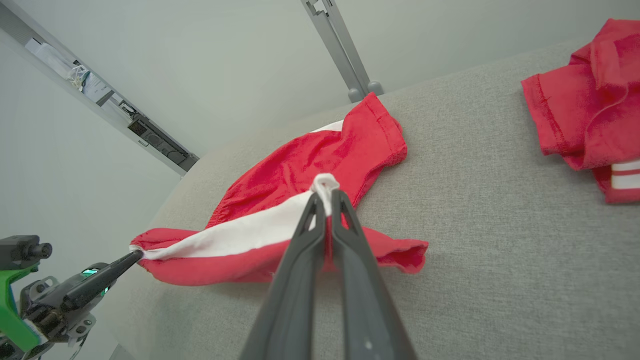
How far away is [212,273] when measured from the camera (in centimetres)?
21.7

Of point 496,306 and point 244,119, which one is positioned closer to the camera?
point 496,306

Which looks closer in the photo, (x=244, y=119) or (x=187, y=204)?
(x=187, y=204)

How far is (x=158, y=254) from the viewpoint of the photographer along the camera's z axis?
274mm

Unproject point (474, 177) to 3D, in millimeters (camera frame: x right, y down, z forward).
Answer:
(147, -2, 233)

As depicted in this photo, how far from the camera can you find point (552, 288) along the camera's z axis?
0.520ft

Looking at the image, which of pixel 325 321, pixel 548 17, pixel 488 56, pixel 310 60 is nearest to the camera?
pixel 325 321

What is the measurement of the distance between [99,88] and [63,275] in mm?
843

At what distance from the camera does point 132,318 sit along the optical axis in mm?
424

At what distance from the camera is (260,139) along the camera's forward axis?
572 millimetres

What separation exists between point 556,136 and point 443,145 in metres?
0.099

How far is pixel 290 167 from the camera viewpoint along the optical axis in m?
0.383

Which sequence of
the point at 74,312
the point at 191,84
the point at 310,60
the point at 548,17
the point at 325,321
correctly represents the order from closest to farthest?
the point at 325,321 → the point at 74,312 → the point at 548,17 → the point at 310,60 → the point at 191,84

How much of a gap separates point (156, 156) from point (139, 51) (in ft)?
1.365

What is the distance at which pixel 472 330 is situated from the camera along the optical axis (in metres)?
0.169

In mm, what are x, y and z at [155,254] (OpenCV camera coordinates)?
(-185, 86, 277)

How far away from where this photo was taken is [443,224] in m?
0.222

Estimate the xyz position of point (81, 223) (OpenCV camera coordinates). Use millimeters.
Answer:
(-847, 158, 850)

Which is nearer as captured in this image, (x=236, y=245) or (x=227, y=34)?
(x=236, y=245)

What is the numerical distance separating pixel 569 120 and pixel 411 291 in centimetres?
18.7

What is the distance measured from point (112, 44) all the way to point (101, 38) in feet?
0.156

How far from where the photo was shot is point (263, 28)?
0.707 m

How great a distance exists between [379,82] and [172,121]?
1006mm
